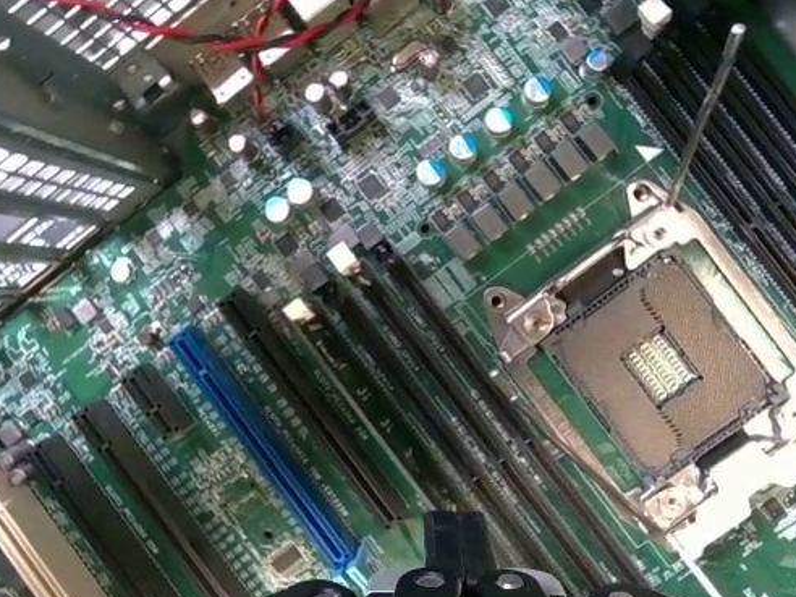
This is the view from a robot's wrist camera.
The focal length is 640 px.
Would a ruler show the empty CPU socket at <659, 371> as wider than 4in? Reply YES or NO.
NO
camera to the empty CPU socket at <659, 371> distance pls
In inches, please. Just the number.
7.9
